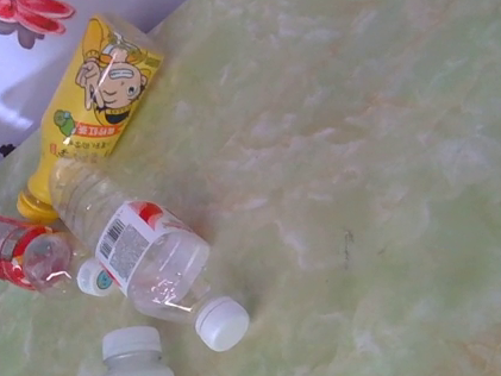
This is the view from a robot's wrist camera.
[request] The yellow bottle at (114, 64): which way does the white cap at (223, 318) have to move to get there, right or left?
A) left
B) right
[reply] A) left
[request] To be placed on the milky white-labelled bottle at (154, 256), does the white cap at (223, 318) have to go down or up in the frame?
A) up
B) down
[reply] A) up
[request] Choose down or up: on screen, which way is the milky white-labelled bottle at (154, 256) from the yellow bottle at (114, 64)?
A) up
B) down
[reply] B) down
[request] Compared with 2 in, is the white cap at (223, 318) wider?
A) No
B) Yes
[reply] A) No
[request] With the gripper camera fixed, should the milky white-labelled bottle at (154, 256) be shifted right or left to centre it horizontally?
A) left
B) right
[reply] B) right
